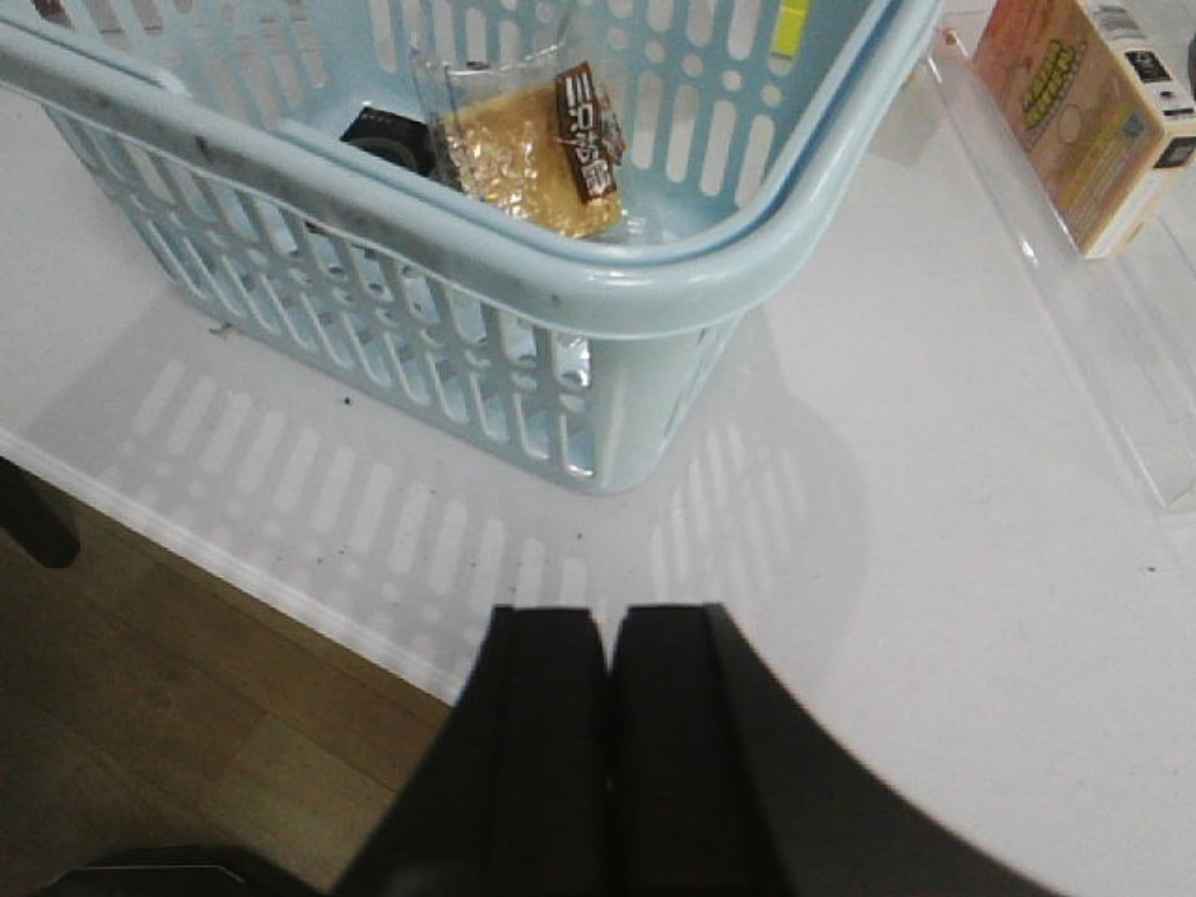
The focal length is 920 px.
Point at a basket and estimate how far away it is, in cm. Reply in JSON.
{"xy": [557, 350], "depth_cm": 29.2}
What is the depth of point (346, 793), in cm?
108.6
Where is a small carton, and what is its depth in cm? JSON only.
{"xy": [1081, 85], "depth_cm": 45.2}
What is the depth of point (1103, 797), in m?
0.34
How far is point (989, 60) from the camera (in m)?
0.53
